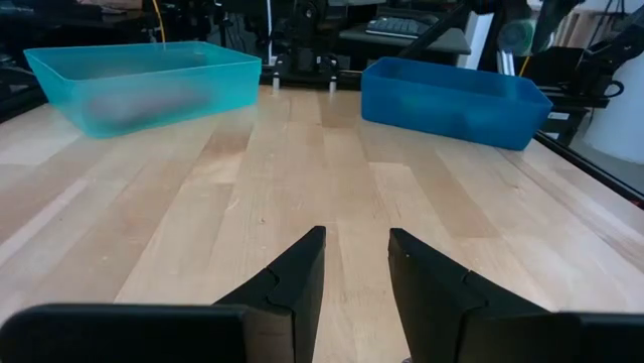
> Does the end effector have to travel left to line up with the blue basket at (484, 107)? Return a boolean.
False
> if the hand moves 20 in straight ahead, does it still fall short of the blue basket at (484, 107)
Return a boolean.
False
